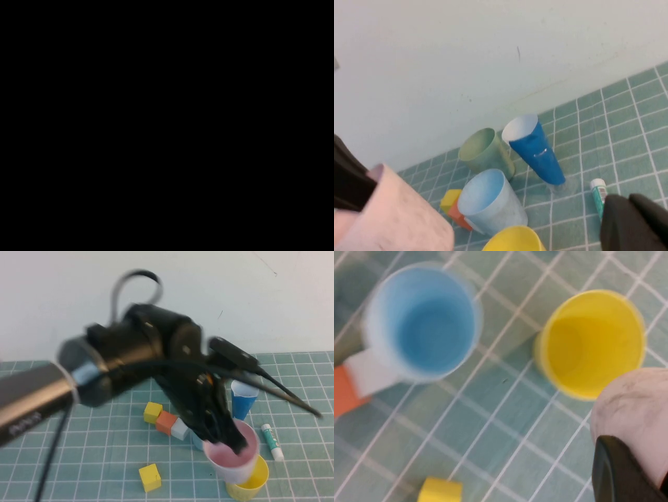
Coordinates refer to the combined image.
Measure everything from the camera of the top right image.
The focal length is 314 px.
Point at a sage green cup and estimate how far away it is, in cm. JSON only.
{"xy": [485, 151], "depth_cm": 51.5}
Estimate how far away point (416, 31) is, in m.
0.63
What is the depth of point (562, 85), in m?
0.64
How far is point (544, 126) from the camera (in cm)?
63.9
